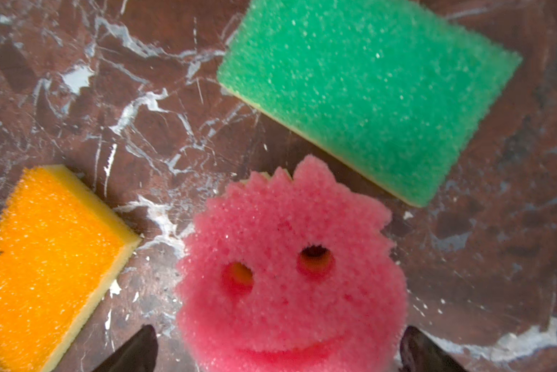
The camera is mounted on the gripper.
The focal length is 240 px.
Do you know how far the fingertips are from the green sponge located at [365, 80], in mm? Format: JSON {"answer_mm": 107}
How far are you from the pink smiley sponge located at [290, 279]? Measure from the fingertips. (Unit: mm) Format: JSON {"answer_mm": 21}
